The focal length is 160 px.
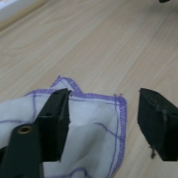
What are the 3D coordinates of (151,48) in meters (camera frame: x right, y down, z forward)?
(0.087, -0.056, 0.221)

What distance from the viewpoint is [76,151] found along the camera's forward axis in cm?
12.6

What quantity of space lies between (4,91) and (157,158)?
167 mm

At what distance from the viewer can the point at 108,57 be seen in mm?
209

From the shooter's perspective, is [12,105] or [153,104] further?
[12,105]

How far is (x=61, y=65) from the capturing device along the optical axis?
0.20 metres

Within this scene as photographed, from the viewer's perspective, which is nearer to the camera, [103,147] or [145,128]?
[145,128]

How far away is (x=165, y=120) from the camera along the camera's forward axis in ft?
0.23

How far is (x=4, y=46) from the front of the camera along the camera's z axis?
21.8 centimetres

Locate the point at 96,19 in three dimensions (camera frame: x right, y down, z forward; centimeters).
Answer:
(1.3, -11.2, 25.9)

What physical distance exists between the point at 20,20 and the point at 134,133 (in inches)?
9.28

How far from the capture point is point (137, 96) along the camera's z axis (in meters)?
0.17

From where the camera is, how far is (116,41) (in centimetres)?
22.9

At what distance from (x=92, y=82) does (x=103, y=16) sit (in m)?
0.14

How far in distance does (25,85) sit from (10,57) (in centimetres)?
5.3

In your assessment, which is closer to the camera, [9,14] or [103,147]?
[103,147]

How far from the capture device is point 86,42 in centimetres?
22.5
